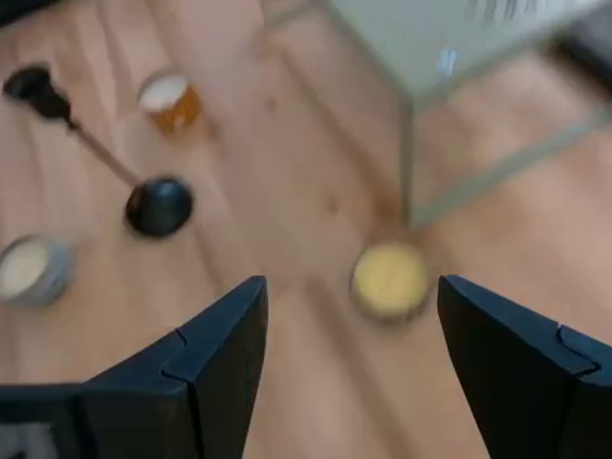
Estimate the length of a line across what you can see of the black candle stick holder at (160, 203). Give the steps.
Real span: about 17.1 cm
Edge pixels: (20, 69), (179, 228)
Span in the image = sqrt((179 - 20)^2 + (228 - 69)^2) = 225 px
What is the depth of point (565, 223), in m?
0.335
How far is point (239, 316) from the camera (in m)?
0.080
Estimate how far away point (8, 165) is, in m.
0.463
